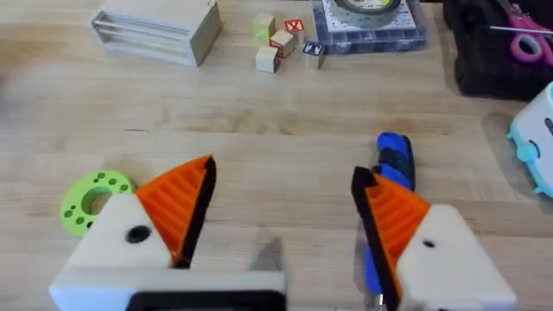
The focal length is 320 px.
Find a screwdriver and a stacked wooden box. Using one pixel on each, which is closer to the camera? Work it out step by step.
Screwdriver: pixel (395, 160), depth ≈ 39.7 cm
Stacked wooden box: pixel (155, 31), depth ≈ 52.6 cm
Depths: 39.7 < 52.6
Closer to the camera: screwdriver
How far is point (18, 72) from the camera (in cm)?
53.0
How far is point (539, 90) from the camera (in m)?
0.457
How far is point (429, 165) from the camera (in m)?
0.434
